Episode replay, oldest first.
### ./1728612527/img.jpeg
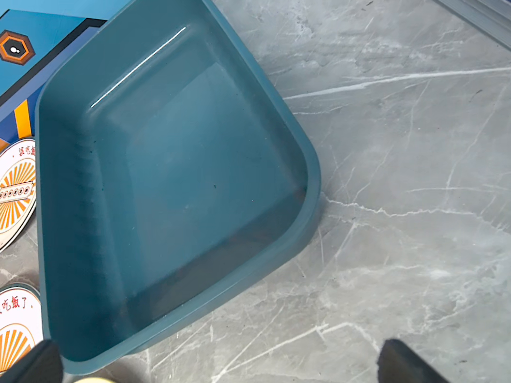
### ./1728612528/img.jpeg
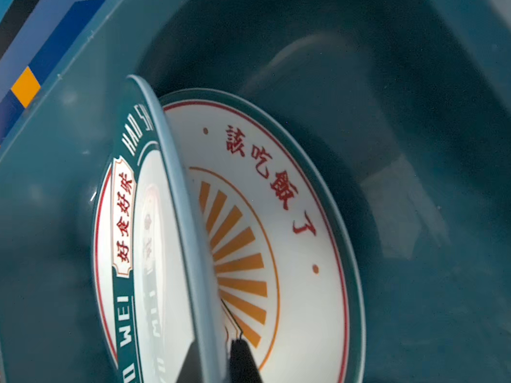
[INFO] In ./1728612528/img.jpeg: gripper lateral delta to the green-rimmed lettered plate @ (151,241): 2.9 cm to the left
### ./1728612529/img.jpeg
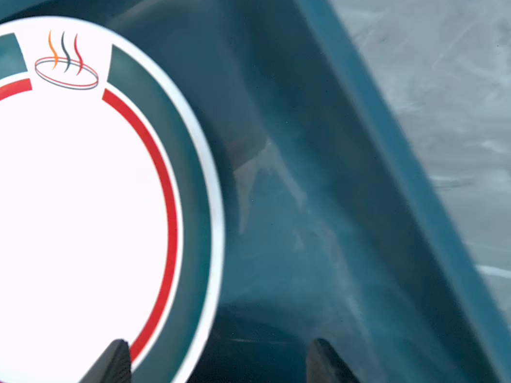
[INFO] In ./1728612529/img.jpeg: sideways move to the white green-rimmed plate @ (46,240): 8.2 cm to the left
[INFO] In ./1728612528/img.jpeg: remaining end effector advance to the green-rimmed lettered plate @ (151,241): 6.1 cm
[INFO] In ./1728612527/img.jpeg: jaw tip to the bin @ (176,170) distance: 26.1 cm
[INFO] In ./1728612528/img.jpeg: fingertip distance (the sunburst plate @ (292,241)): 5.8 cm
